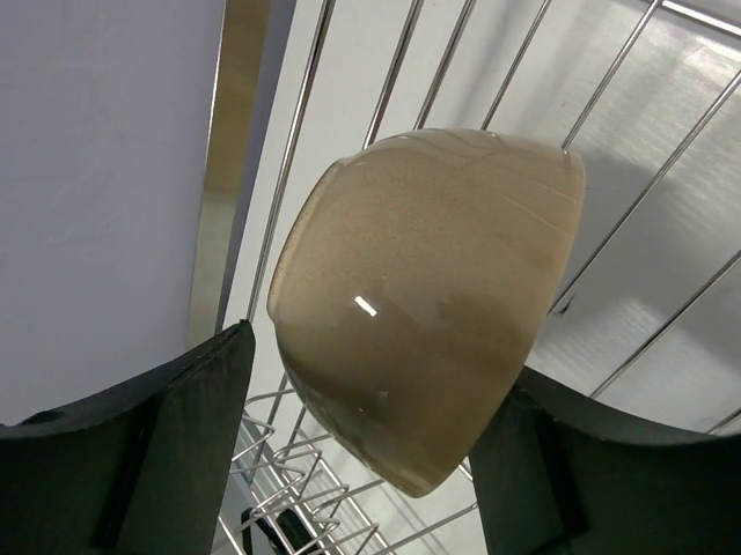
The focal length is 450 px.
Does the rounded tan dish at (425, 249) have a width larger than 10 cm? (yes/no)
No
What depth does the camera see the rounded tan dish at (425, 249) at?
Approx. 88 mm
